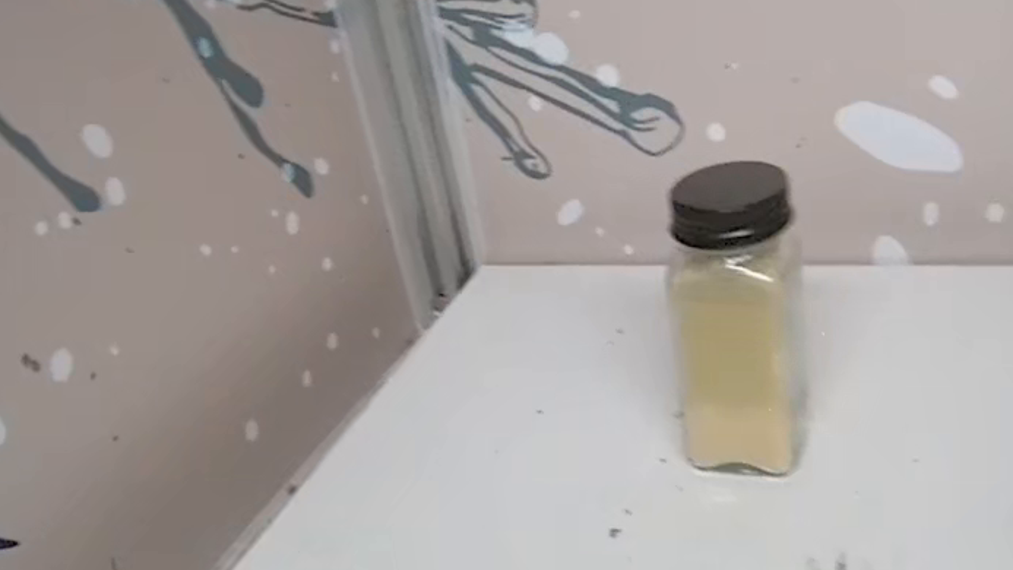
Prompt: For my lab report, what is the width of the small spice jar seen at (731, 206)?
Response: 44 mm.

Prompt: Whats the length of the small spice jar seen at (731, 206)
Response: 110 mm.

